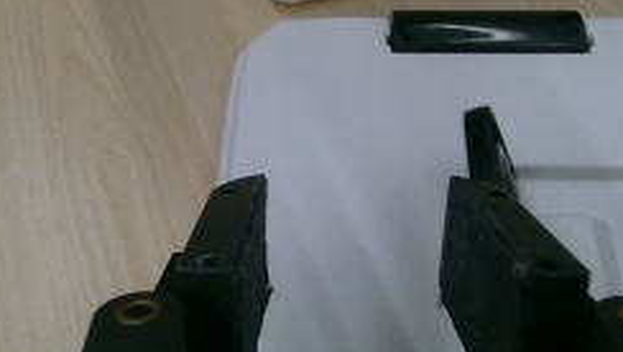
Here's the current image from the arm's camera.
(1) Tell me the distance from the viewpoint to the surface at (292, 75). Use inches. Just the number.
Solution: 7.6
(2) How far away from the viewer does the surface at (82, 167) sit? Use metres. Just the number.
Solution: 0.209
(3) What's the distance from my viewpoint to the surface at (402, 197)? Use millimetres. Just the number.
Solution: 172
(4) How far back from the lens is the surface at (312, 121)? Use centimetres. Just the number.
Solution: 18.5
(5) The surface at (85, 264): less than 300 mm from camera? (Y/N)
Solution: Y
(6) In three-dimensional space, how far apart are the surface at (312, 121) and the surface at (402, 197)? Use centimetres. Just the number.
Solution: 3.9
